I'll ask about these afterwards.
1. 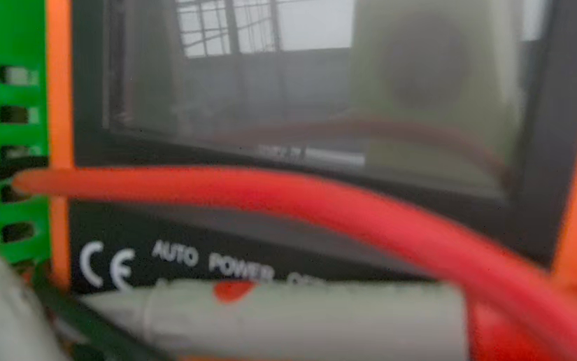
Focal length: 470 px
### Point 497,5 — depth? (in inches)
2.1 inches

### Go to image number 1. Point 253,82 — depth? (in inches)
2.4 inches

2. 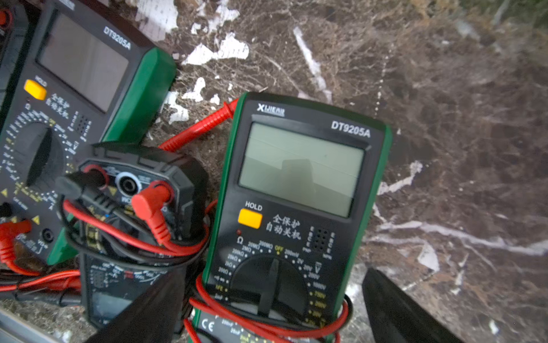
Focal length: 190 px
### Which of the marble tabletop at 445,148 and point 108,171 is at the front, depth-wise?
Point 108,171

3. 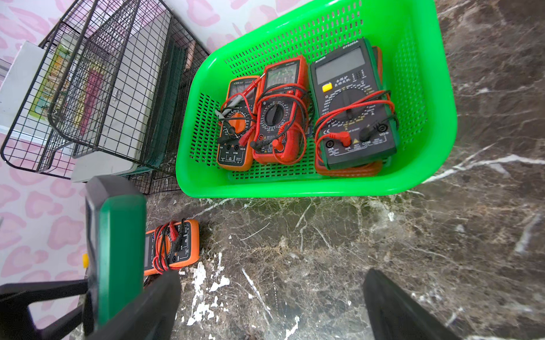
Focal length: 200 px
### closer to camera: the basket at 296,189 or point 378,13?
The basket at 296,189

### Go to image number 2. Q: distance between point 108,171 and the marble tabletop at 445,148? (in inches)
7.5 inches

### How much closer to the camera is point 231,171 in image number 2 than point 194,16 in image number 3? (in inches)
12.0 inches

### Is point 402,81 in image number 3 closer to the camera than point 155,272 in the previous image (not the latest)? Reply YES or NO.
NO

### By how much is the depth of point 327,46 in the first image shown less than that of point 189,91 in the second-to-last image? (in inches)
3.2 inches

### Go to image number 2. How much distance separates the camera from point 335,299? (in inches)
3.7 inches

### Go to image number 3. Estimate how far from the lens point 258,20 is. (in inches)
16.1 inches

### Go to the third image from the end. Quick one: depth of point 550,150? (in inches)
2.1 inches

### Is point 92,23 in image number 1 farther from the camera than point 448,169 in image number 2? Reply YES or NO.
NO

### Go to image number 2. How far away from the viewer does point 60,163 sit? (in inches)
5.0 inches

